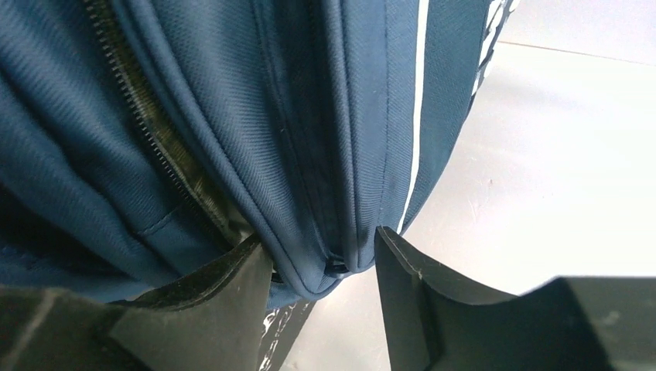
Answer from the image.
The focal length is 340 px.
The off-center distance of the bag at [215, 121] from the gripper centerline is 2.8 cm to the left.
